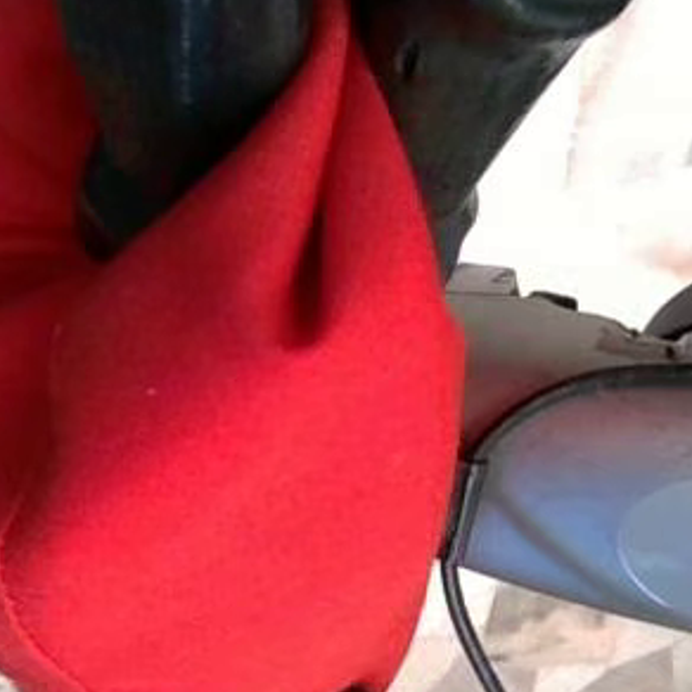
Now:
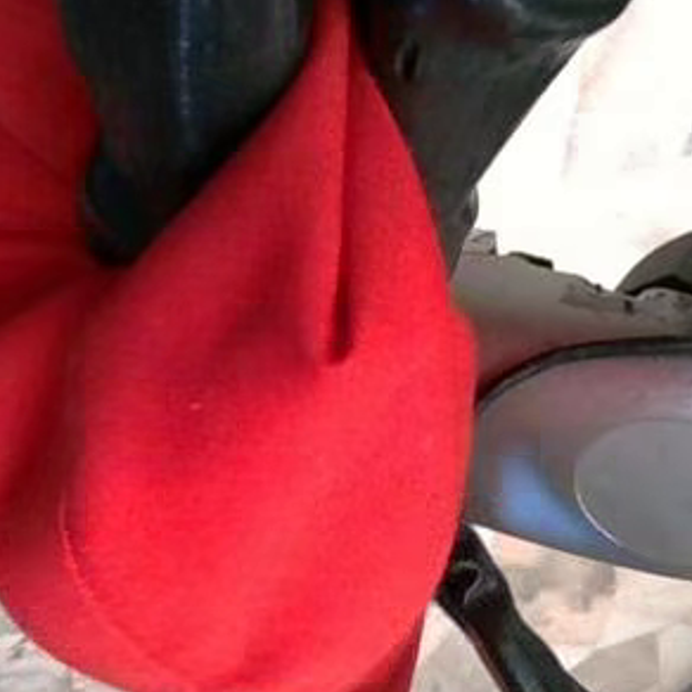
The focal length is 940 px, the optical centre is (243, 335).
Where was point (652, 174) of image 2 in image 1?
[656, 185]
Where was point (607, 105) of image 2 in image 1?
[609, 117]
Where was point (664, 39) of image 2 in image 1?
[665, 49]
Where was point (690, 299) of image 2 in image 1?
out of view
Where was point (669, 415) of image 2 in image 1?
out of view
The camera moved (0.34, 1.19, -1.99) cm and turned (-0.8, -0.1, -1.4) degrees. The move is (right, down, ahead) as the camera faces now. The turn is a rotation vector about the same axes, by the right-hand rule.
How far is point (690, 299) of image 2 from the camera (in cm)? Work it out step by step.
In image 1: out of view, so can't triangulate
Depth by eye ≈ 27.8 cm
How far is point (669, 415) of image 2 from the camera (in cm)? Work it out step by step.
In image 1: out of view, so can't triangulate
Depth by eye ≈ 25.6 cm
